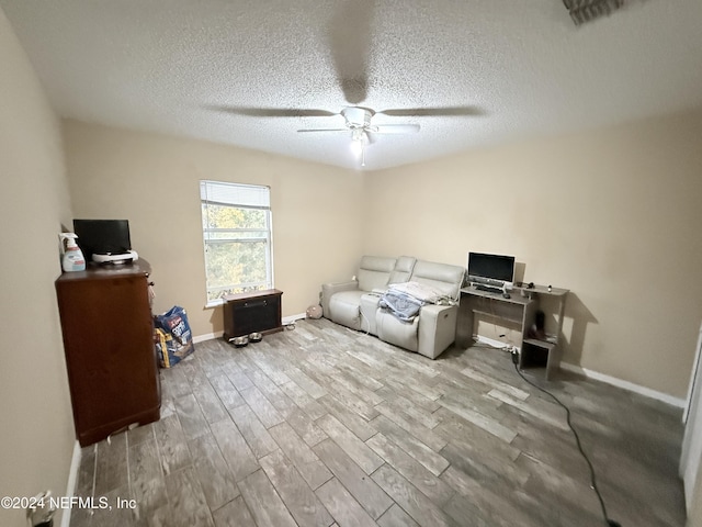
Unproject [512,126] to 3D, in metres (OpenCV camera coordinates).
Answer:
(1.55, -1.31, 2.60)

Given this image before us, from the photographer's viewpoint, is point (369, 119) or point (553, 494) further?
point (369, 119)

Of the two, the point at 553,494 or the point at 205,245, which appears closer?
the point at 553,494

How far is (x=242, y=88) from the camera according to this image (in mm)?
1933

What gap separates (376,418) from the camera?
2123 millimetres

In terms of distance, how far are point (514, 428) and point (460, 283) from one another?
179 centimetres

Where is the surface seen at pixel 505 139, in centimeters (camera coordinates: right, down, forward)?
(171, -137, 303)

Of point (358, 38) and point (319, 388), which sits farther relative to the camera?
point (319, 388)

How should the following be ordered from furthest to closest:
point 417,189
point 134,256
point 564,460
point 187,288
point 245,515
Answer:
1. point 417,189
2. point 187,288
3. point 134,256
4. point 564,460
5. point 245,515

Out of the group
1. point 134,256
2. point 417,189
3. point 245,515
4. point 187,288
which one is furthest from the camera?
point 417,189

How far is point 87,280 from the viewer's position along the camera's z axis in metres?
1.74

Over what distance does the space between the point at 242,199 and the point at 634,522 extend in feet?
14.0

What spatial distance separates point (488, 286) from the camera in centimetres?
324

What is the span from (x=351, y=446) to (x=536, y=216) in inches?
117

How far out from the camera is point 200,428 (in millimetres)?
1994

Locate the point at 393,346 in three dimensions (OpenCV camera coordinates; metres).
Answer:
(0.53, 1.04, 3.42)

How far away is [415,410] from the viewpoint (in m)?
2.23

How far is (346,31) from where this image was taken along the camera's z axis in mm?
1354

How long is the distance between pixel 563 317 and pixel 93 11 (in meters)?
4.16

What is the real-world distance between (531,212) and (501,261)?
64 cm

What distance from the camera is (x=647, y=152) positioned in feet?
7.82

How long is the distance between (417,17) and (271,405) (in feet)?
8.85

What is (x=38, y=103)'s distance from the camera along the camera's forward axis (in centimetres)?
174
